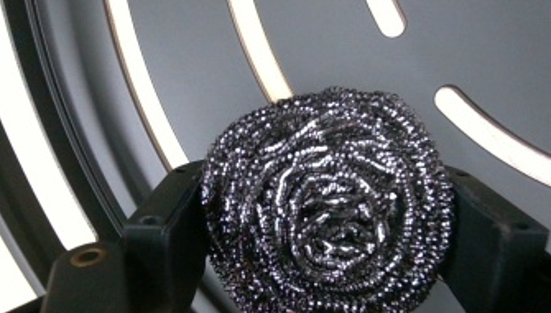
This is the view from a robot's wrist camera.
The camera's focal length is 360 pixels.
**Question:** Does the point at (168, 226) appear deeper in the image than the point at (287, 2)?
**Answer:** No.

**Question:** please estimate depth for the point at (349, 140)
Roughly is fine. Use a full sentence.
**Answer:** The distance between the lens and the point at (349, 140) is 6 cm.

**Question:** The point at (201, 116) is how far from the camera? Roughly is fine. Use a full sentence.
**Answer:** The distance from the camera to the point at (201, 116) is 12 cm.

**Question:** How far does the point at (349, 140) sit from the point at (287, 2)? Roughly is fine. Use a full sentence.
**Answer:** In the real scene, the point at (287, 2) and the point at (349, 140) are separated by 7 cm, point to point.

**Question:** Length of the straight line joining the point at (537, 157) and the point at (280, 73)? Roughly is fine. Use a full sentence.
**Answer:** Between the point at (537, 157) and the point at (280, 73), the distance is 8 cm.

